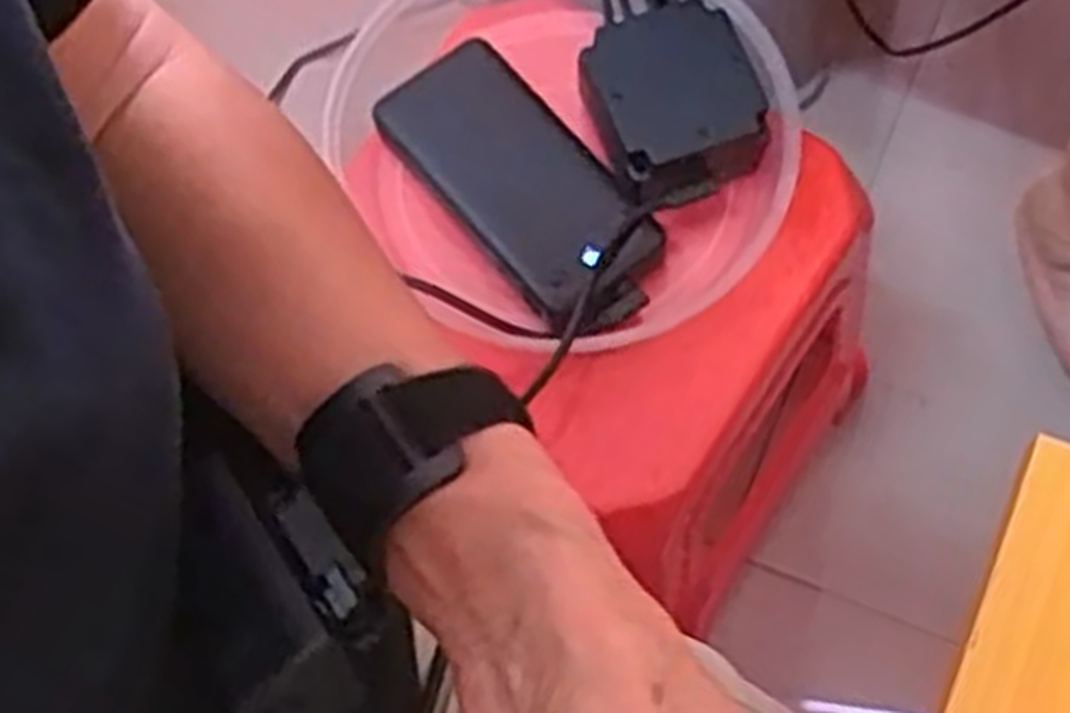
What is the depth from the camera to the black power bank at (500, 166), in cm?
66.0
